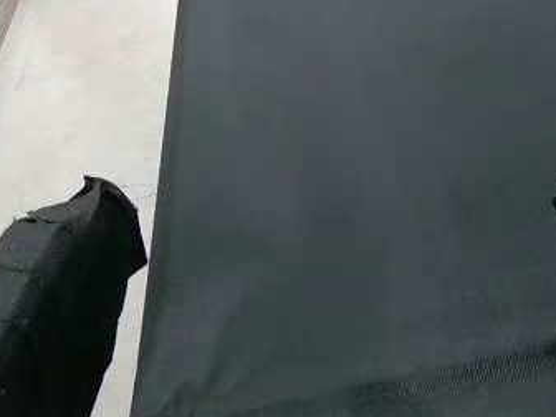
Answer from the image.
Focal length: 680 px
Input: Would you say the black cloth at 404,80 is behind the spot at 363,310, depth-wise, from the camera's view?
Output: Yes.
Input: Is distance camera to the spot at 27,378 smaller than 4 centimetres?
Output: No.
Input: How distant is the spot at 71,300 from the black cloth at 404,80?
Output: Somewhere around 135 millimetres.
